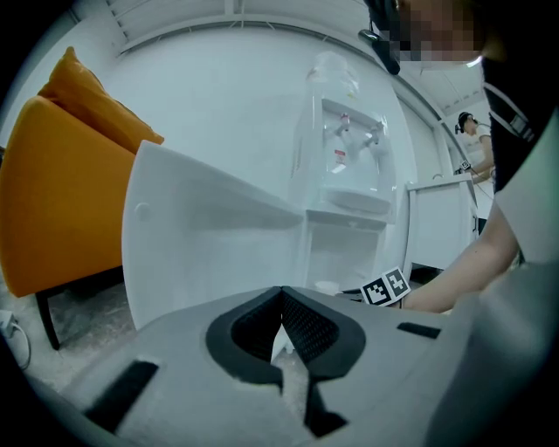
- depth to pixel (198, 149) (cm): 59.8
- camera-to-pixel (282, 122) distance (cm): 65.9
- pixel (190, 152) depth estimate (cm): 59.2
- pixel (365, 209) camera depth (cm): 29.8
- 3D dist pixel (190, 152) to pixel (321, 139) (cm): 68.6
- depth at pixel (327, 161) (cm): 32.5
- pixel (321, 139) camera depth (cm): 30.3
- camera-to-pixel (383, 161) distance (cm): 34.7
